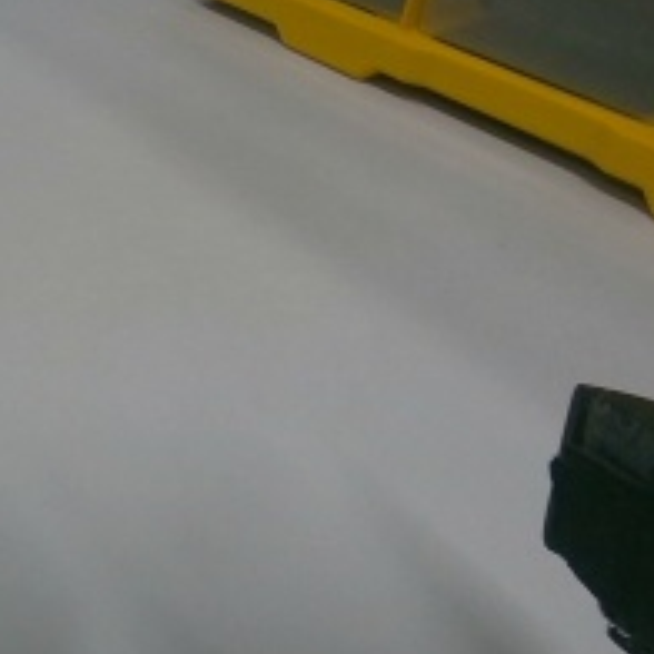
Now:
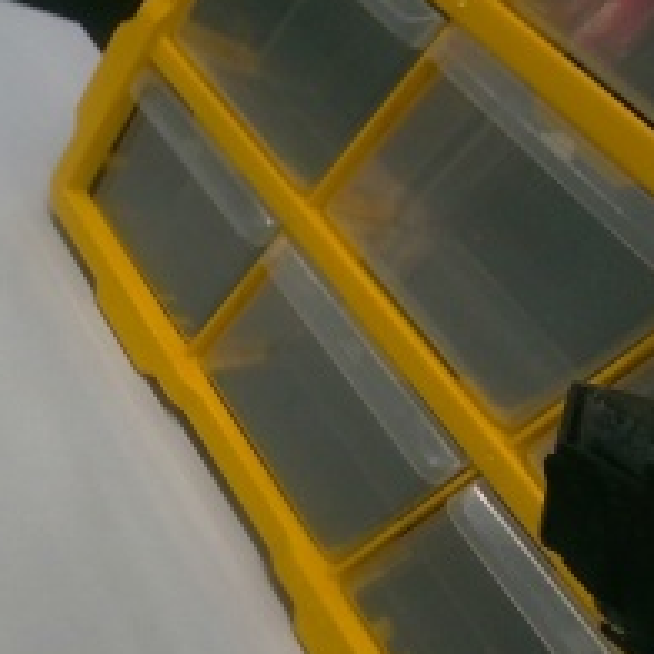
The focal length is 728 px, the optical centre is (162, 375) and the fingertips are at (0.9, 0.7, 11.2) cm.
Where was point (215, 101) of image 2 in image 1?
out of view
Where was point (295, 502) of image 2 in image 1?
[595, 95]
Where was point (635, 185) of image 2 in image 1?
out of view
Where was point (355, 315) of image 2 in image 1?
out of view
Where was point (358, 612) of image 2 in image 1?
out of view
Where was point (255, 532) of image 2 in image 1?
[560, 152]
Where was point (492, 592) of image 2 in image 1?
out of view
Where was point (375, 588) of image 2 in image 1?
out of view
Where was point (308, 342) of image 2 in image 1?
out of view
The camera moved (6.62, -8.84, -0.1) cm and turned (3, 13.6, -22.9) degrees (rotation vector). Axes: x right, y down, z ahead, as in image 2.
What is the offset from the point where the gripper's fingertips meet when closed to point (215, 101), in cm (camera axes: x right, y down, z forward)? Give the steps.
Same point in image 1: out of view, so can't triangulate
Estimated depth ≈ 32.5 cm
Right of the camera = (x - centre x) * depth / focal length = (215 - 162) * 32.5 / 728 = 2.4 cm
Down from the camera = (y - centre y) * depth / focal length = (101 - 375) * 32.5 / 728 = -12.2 cm
Offset = (right, down, depth) - fingertips = (2.4, -12.2, 32.5) - (0.9, 0.7, 11.2) = (1.5, -12.9, 21.3) cm
Is that point where the fingertips would close? no
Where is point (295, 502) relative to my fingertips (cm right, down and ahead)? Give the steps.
Same point in image 1: (595, 95)
Lens distortion: small
Without the rotation = (595, 95) rotated by (-3, -13.6, 22.9) degrees = (442, 300)
Shift in y = 300 - 502 = -202 px
Pixels from centre = 300 - 375 = -75 px
Depth = (focal length * move down - pixels from centre * move ahead) / shift = (728 * (-8.84) - (-75) * (-0.1)) / (-202) = (-6435.52 - 7.5) / (-202) = -6443.02 / (-202) = 31.9 cm
Right of the camera = (x - centre x) * depth / focal length = (295 - 162) * 31.9 / 728 = 5.8 cm
Down from the camera = (y - centre y) * depth / focal length = (502 - 375) * 31.9 / 728 = 5.6 cm
Offset = (right, down, depth) - fingertips = (5.8, 5.6, 31.9) - (0.9, 0.7, 11.2) = (4.9, 4.9, 20.7) cm
Is that point where the fingertips would close? no
